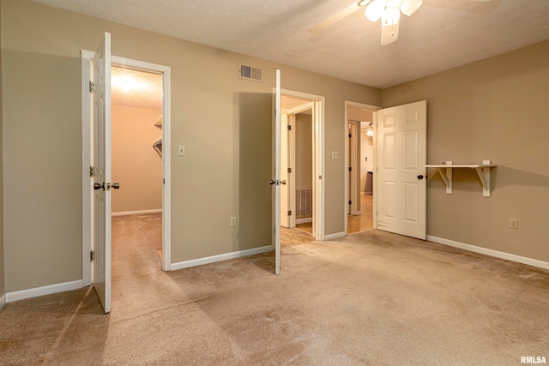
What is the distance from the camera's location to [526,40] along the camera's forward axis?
2762 millimetres

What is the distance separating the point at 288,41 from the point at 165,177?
6.23 ft

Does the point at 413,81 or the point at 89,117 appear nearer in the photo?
the point at 89,117

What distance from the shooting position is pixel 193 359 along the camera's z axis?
143cm

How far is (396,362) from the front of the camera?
1.42 metres

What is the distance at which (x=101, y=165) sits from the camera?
200 cm

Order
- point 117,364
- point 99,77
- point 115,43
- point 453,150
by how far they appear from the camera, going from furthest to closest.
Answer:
1. point 453,150
2. point 115,43
3. point 99,77
4. point 117,364

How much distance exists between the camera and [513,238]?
9.93ft

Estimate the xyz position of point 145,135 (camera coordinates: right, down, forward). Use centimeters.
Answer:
(-301, -112, 619)

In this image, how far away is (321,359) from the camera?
143 cm

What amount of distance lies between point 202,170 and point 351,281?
1890mm

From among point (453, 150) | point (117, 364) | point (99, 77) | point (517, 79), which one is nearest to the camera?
point (117, 364)

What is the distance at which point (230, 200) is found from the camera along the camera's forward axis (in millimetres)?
3094

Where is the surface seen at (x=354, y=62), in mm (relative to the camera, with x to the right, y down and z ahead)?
(1002, -1511, 3314)

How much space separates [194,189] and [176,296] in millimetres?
1095

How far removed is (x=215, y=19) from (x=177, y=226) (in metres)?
2.02

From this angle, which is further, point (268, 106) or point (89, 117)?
point (268, 106)

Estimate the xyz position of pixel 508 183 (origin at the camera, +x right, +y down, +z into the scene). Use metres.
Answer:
(2.70, 0.01, 3.06)

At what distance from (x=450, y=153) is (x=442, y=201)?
672mm

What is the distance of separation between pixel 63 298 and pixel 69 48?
6.81 ft

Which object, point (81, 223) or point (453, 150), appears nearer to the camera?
point (81, 223)

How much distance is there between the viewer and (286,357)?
145 centimetres

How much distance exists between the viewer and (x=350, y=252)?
3326 mm
